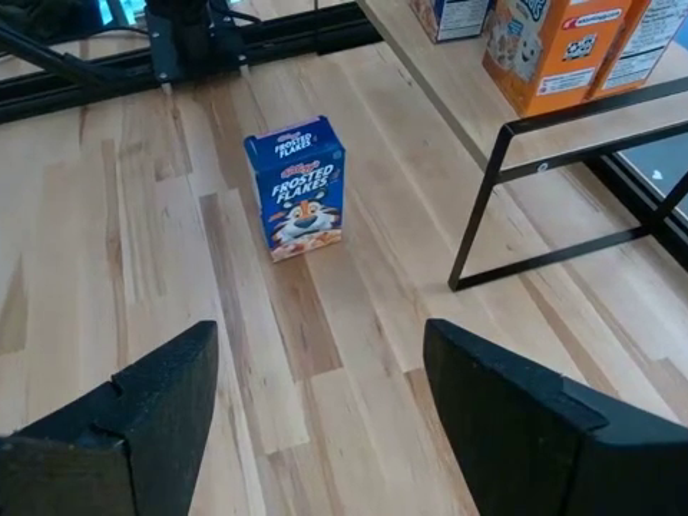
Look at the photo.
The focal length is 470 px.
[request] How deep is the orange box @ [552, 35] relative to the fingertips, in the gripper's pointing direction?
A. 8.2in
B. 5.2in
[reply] A. 8.2in
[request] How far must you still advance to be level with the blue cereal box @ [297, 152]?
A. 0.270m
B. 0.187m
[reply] A. 0.270m
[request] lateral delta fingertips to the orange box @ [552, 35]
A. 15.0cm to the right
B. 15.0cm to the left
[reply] A. 15.0cm to the right
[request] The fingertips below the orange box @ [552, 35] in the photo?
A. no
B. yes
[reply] B. yes
